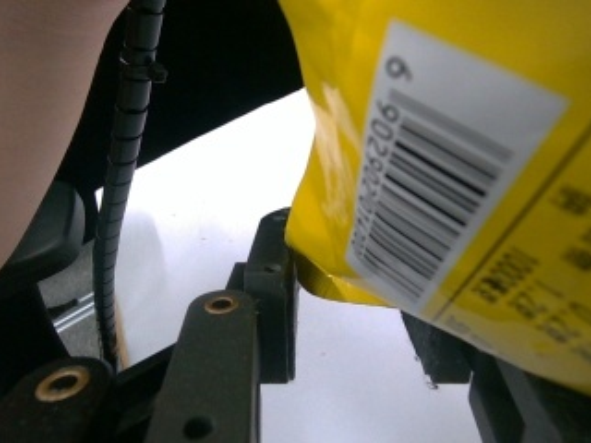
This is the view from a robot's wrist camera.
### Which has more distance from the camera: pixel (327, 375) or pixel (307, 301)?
pixel (307, 301)

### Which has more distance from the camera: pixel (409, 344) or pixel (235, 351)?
pixel (409, 344)

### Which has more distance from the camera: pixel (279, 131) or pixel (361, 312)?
pixel (279, 131)

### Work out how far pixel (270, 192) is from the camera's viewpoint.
31.0 cm

